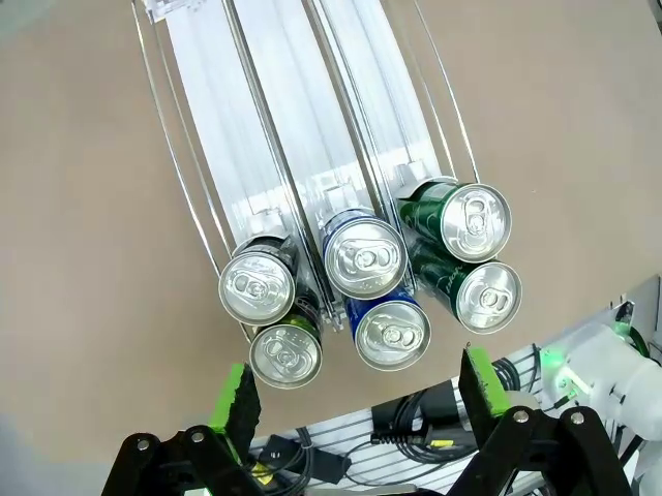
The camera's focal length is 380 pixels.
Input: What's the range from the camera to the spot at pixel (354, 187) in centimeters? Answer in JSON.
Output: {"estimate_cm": 35.2}
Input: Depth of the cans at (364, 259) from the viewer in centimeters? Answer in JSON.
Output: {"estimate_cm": 22.7}
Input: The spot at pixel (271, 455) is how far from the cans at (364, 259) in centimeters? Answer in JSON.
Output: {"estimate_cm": 49.3}
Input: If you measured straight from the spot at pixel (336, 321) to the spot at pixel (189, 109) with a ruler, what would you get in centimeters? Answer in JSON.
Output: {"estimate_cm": 26.0}
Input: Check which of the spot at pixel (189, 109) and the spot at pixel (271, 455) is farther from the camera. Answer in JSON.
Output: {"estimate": "spot at pixel (271, 455)"}
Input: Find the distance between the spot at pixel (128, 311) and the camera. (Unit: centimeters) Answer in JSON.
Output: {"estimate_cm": 37.1}
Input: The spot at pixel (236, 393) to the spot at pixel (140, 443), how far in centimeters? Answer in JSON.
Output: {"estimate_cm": 3.8}
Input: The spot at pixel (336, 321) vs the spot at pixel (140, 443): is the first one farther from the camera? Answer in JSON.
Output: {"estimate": true}
